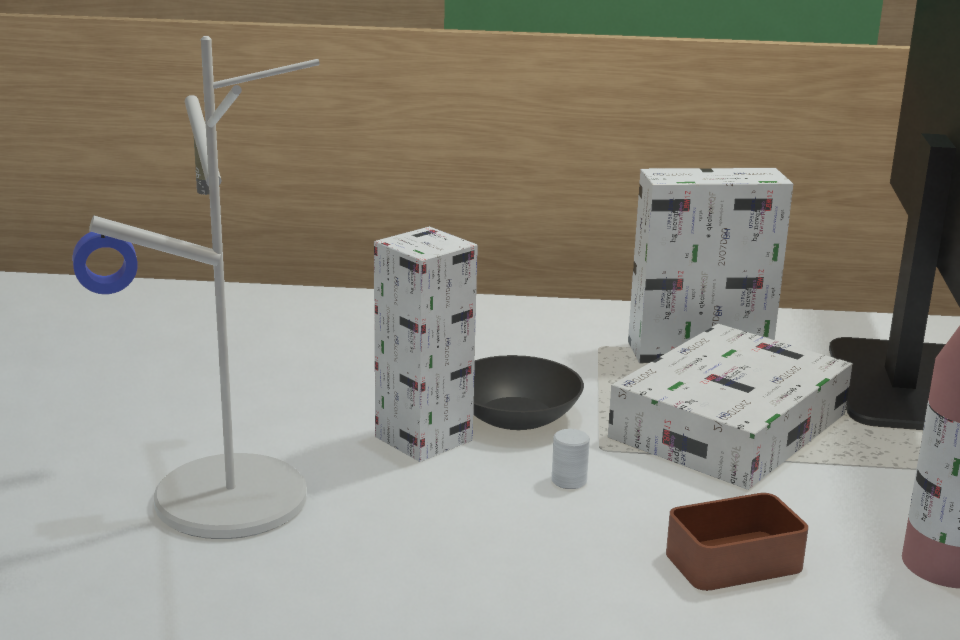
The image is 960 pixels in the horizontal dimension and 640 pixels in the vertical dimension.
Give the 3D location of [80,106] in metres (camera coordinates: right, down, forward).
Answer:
(-0.546, -0.292, 1.796)

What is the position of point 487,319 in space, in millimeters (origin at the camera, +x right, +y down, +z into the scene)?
(9, -1, 1618)

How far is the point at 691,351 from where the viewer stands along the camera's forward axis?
138.9 cm

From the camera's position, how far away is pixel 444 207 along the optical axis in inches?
71.52

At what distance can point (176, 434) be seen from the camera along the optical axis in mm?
1320

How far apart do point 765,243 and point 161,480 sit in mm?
700

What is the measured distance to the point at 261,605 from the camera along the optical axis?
41.48 inches

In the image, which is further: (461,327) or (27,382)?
(27,382)

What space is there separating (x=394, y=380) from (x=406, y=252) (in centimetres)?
13.5

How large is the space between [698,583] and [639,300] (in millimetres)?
472

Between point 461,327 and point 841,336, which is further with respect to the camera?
point 841,336

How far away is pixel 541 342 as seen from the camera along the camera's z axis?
5.106 feet

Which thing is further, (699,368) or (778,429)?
(699,368)

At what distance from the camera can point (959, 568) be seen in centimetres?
109.3

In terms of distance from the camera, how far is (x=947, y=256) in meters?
1.341

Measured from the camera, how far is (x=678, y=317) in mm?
1486

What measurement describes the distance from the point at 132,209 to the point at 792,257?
3.026 feet

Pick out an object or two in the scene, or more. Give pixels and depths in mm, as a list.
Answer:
- box (707, 254): 1460 mm
